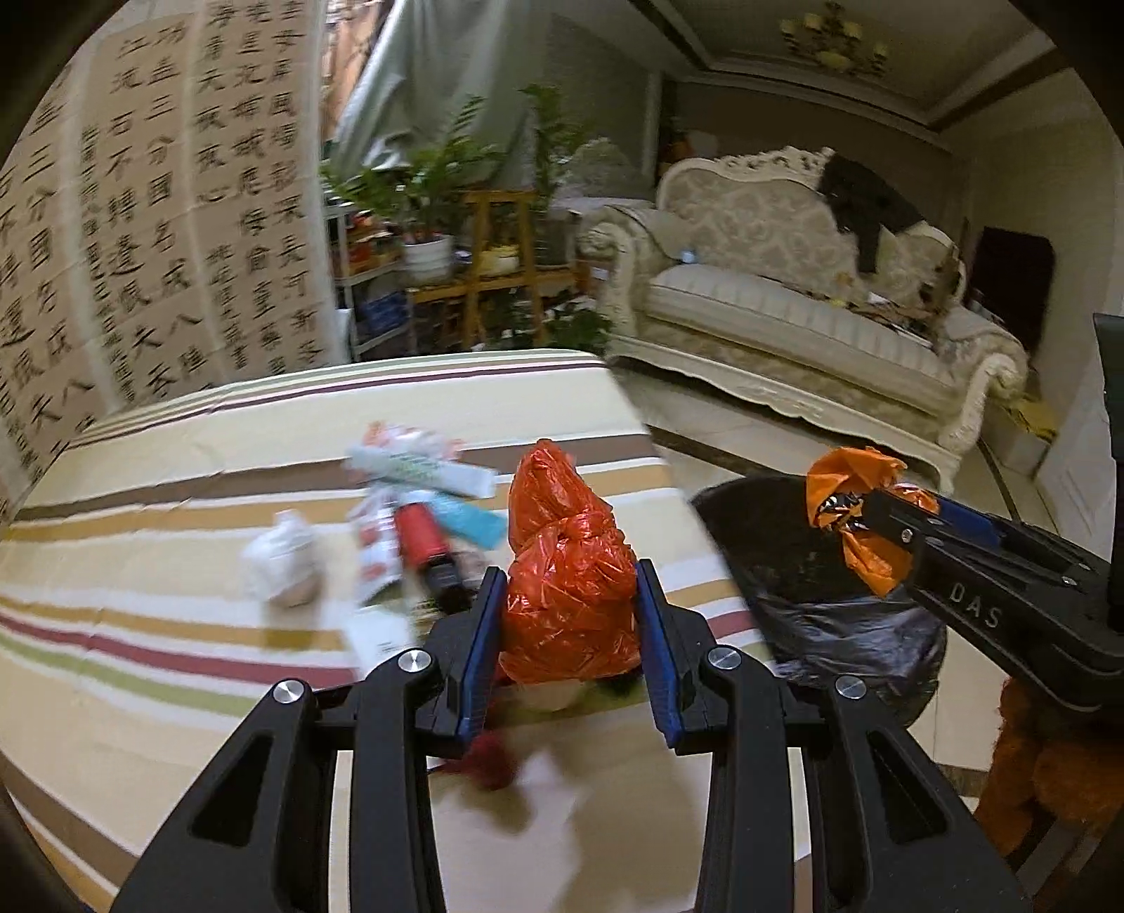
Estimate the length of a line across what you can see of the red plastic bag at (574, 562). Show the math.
Physical size ≈ 3.4 cm
Opposite edges: (513, 562), (635, 562)
Size in pixels = 635 - 513 = 122 px
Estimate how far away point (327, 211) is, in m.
0.91
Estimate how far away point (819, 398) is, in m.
1.38
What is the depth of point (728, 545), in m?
0.39
